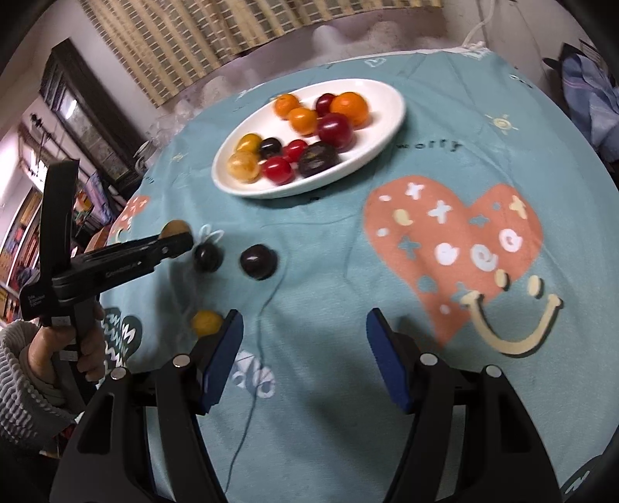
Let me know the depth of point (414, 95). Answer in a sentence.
Judging by eye, point (414, 95) is 247 millimetres from the camera.
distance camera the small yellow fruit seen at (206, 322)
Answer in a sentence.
In this image, the depth of the small yellow fruit seen at (206, 322) is roughly 182 millimetres.
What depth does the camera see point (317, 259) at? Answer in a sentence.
The distance between the lens and point (317, 259) is 190 millimetres.
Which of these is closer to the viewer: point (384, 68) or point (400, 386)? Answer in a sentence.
In the depth comparison of point (384, 68) and point (400, 386), the closer one is point (400, 386).
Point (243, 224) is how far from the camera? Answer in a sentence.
The camera's distance to point (243, 224) comes out to 250 millimetres.
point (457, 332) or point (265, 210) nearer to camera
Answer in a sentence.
From the camera's viewpoint, the closer of point (457, 332) and point (265, 210) is point (457, 332).
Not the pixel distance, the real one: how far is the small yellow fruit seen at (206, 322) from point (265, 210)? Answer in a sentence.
Between the small yellow fruit seen at (206, 322) and point (265, 210), the distance is 128 millimetres.
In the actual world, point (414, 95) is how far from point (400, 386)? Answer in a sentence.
The direct distance between point (414, 95) and point (400, 386) works out to 336 millimetres.
